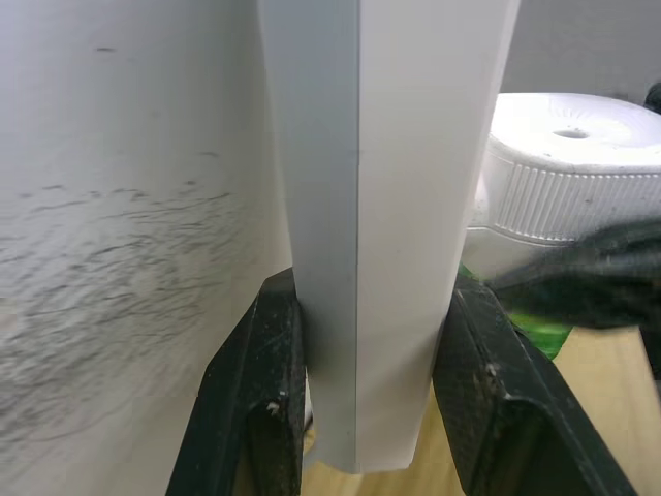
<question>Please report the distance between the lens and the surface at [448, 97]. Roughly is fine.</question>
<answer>Close to 2 in.</answer>
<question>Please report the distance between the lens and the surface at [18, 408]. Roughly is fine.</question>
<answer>Close to 3 in.</answer>
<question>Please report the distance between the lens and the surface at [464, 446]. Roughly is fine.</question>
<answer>Close to 3 in.</answer>
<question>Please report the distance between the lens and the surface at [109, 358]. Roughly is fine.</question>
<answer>Close to 3 in.</answer>
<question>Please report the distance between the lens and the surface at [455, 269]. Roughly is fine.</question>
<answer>Close to 3 in.</answer>
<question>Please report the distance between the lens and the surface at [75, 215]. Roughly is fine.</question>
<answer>Close to 3 in.</answer>
